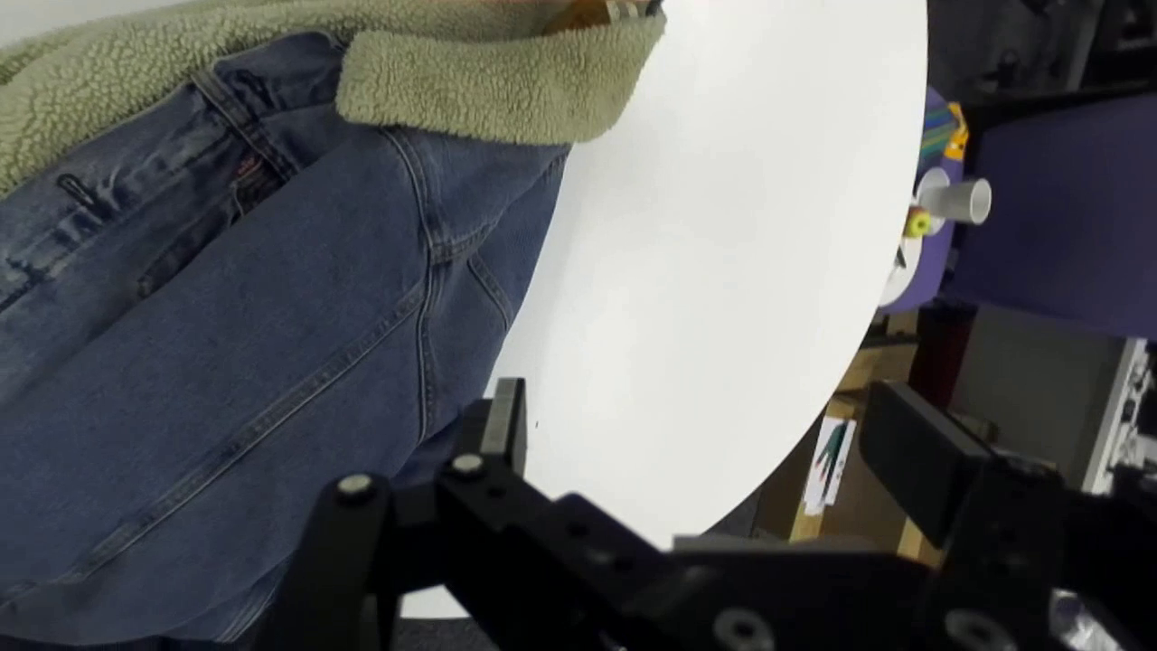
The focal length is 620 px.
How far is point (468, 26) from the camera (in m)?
0.479
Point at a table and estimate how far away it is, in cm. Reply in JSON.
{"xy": [723, 227], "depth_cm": 75.5}
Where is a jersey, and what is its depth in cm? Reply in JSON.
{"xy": [243, 361], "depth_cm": 40.1}
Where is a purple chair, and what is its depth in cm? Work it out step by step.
Position in the image: (1067, 209)
Endpoints: (1051, 113), (1051, 316)
Size in pixels = 316 - 113 = 203 px
Real size ≈ 41.5 cm
Depth = focal length * real size / size in pixels = 620 * 41.5 / 203 = 126.7 cm
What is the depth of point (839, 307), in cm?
90.7
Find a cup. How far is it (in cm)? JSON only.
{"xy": [956, 202], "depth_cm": 123.8}
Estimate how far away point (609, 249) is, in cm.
67.4
